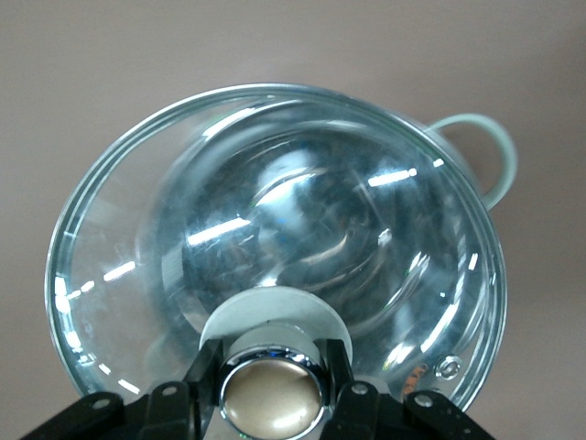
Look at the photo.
Prompt: distance between the pot at (x=490, y=147) and the lid at (x=275, y=211)? Roughly is fine. Write numbers in words.
Response: Twenty-five centimetres.

Prompt: distance from camera to pixel (x=217, y=51)? Roughly is fine. Write numbers in words.
Response: Thirty-three centimetres.

Prompt: Check if pixel (x=335, y=118) is closer to camera than pixel (x=560, y=384). Write 1 for yes and 0 for no.
Response: 1

